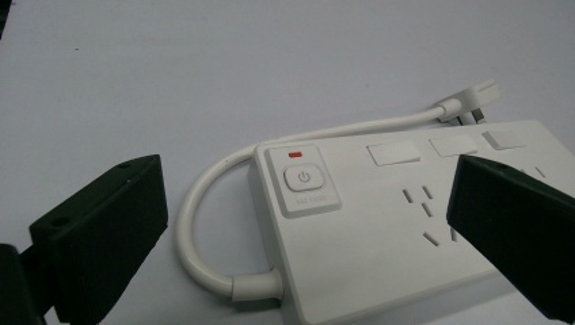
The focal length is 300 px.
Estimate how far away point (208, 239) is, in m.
0.149
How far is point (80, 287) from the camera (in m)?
0.059
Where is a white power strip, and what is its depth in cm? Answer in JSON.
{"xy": [366, 249], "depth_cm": 12.9}
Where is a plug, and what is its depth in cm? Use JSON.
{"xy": [478, 96], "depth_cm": 20.2}
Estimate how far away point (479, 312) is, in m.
0.149
